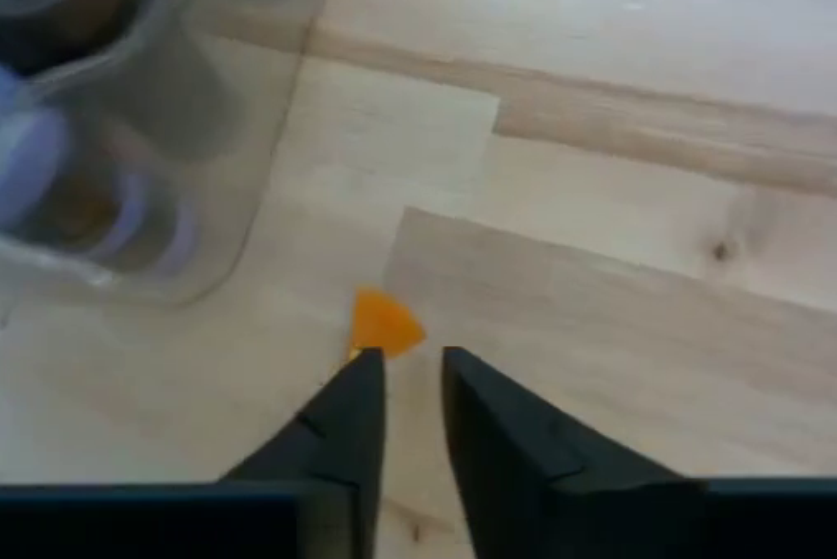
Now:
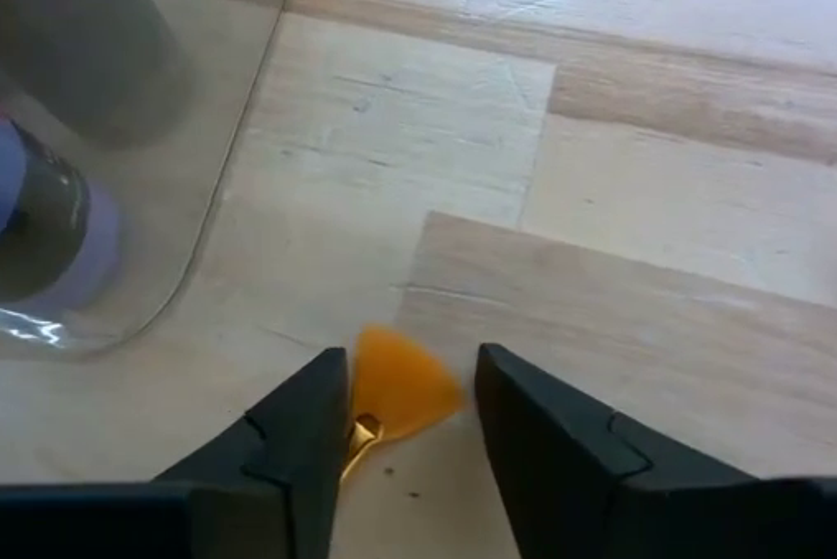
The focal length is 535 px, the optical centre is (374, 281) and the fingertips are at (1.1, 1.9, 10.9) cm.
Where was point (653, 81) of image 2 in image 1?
[569, 109]
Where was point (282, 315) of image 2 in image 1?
[304, 278]
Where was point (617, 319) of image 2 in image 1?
[531, 281]
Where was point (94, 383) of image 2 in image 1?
[181, 324]
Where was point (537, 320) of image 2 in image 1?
[478, 282]
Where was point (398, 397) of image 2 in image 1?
[383, 334]
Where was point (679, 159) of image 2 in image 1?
[584, 167]
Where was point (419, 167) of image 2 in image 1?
[398, 174]
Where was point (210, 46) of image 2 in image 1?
[251, 82]
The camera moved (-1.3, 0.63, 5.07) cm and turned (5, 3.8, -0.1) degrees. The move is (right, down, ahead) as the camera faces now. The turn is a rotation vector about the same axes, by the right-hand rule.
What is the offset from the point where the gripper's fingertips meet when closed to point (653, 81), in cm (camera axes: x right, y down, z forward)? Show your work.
In image 1: (569, 109)
Lens distortion: small
With the camera's turn undone = (569, 109) rotated by (-5, -3.8, 0.1) degrees = (526, 163)
Parallax in x = 526 - 653 = -127 px
Pixels from centre = 526 - 374 = 152 px
Depth = (focal length * move right - pixels from centre * move ahead) / parallax = (535 * (-1.3) - 152 * 5.07) / (-127) = (-695.5 - 770.64) / (-127) = -1466.14 / (-127) = 11.5 cm
Right of the camera = (x - centre x) * depth / focal length = (653 - 374) * 11.5 / 535 = 6.0 cm
Down from the camera = (y - centre y) * depth / focal length = (81 - 281) * 11.5 / 535 = -4.3 cm
From the fingertips = (right, down, depth) - fingertips = (6.0, -4.3, 11.5) - (1.1, 1.9, 10.9) = (4.9, -6.2, 0.6) cm
If I closed now, would that point be between the fingertips? no
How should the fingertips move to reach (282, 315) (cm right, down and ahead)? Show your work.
In image 1: (304, 278)
Lens distortion: small
With the camera's turn undone = (304, 278) rotated by (-5, -3.8, 0.1) degrees = (267, 325)
Parallax in x = 267 - 282 = -15 px
Pixels from centre = 267 - 374 = -107 px
Depth = (focal length * move right - pixels from centre * move ahead) / parallax = (535 * (-1.3) - (-107) * 5.07) / (-15) = (-695.5 - (-542.49)) / (-15) = -153.01 / (-15) = 10.2 cm
Right of the camera = (x - centre x) * depth / focal length = (282 - 374) * 10.2 / 535 = -1.8 cm
Down from the camera = (y - centre y) * depth / focal length = (315 - 281) * 10.2 / 535 = 0.6 cm
From the fingertips = (right, down, depth) - fingertips = (-1.8, 0.6, 10.2) - (1.1, 1.9, 10.9) = (-2.9, -1.3, -0.7) cm
If I closed now, would that point be between the fingertips? maybe
